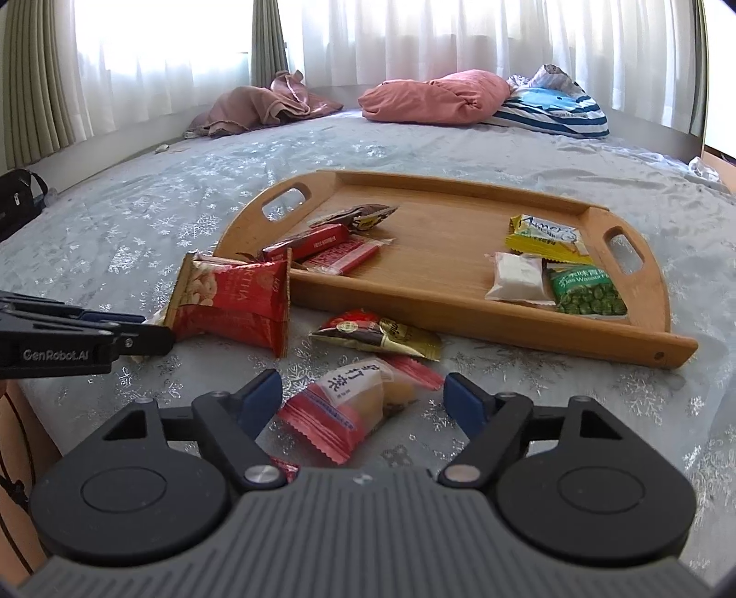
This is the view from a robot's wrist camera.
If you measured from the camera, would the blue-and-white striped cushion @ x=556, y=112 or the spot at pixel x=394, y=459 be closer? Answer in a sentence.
Depth-wise, of the blue-and-white striped cushion @ x=556, y=112 and the spot at pixel x=394, y=459, the nearer is the spot at pixel x=394, y=459.
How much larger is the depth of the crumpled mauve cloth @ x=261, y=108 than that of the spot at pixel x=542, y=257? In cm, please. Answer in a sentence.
The crumpled mauve cloth @ x=261, y=108 is more remote from the camera than the spot at pixel x=542, y=257 by 92.7 cm.
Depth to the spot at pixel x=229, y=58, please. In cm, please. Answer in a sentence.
Looking through the camera, the spot at pixel x=229, y=58 is about 135.3 cm away.
